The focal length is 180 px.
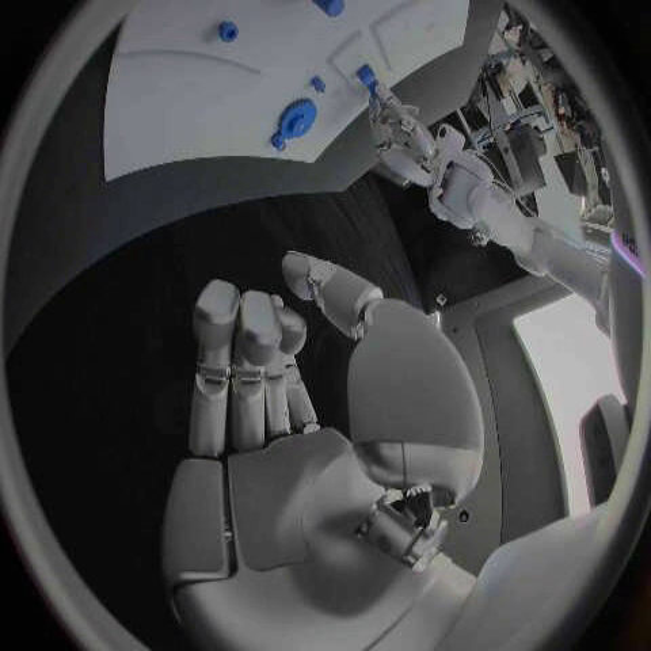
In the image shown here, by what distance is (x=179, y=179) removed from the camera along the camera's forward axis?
0.17 meters

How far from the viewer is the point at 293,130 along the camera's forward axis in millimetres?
212

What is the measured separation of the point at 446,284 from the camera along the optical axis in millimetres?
2707

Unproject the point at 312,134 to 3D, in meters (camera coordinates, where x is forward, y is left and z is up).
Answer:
(0.274, 0.018, 0.286)

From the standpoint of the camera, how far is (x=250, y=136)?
0.19m

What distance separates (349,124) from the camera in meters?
0.30

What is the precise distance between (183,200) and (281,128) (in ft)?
0.57

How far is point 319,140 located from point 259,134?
154mm

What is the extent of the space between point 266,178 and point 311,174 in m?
0.17

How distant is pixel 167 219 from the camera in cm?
21.3

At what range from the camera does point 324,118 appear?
244mm

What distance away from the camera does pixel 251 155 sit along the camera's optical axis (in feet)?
0.75

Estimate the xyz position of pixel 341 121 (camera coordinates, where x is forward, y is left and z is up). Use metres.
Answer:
(0.272, -0.037, 0.318)

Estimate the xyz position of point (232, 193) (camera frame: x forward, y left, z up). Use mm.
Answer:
(296, 174, 204)

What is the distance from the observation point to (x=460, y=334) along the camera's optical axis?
239.0cm
